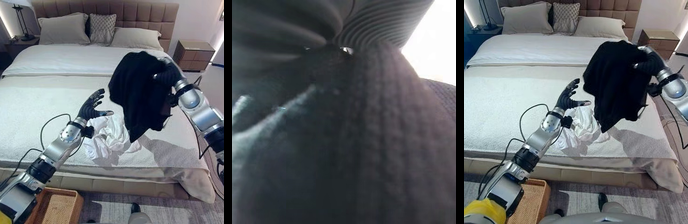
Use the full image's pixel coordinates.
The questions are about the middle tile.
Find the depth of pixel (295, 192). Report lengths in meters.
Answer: Close to 0.030 m.
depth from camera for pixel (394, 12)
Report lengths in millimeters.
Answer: Maybe 78 mm.
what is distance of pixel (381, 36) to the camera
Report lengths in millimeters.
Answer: The depth is 87 mm.
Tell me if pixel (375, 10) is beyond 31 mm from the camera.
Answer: yes
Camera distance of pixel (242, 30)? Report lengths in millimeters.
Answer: Depth: 50 mm.
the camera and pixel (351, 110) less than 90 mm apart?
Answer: yes
